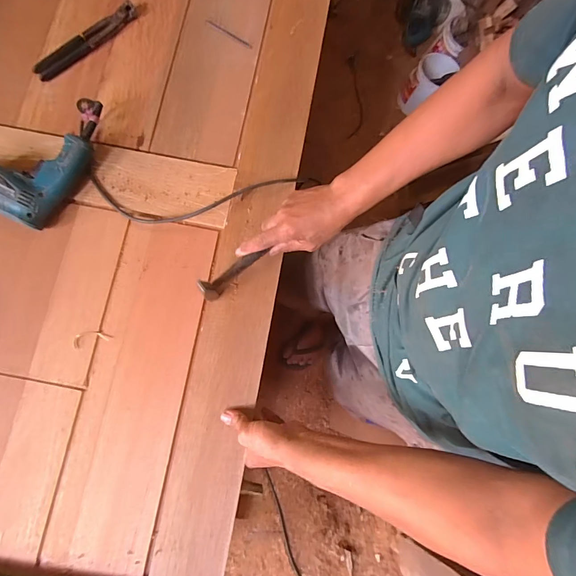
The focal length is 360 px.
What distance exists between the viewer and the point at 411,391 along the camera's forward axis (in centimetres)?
50.4

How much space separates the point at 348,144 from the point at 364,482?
4.992ft

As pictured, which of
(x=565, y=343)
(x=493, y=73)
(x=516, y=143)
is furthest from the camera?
(x=493, y=73)

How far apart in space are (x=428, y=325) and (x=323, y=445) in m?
0.204

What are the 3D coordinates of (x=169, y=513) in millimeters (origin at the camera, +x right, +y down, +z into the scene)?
(-176, 325, 534)

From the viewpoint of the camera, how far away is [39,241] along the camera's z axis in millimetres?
561

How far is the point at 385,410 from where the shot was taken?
0.638 m

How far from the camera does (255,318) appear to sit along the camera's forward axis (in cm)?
58.7

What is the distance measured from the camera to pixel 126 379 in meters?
0.557

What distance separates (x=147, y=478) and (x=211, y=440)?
0.107 meters

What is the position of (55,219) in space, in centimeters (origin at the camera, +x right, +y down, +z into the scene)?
(-39.8, -11.8, 57.0)

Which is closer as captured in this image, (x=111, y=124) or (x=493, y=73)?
(x=493, y=73)

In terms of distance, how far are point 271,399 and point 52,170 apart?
103.8cm

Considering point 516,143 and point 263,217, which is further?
point 263,217

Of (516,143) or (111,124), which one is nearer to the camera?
(516,143)

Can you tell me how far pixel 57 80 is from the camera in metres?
0.593

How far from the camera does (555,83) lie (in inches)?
9.45

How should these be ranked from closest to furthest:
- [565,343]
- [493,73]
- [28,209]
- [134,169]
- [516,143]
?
[565,343] → [516,143] → [493,73] → [28,209] → [134,169]

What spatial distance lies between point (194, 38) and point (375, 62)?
1.260 meters

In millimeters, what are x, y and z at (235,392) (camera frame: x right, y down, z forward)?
(-87, 161, 568)

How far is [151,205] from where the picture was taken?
58.6 centimetres

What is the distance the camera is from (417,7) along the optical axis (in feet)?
5.466

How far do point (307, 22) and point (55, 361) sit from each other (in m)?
0.756
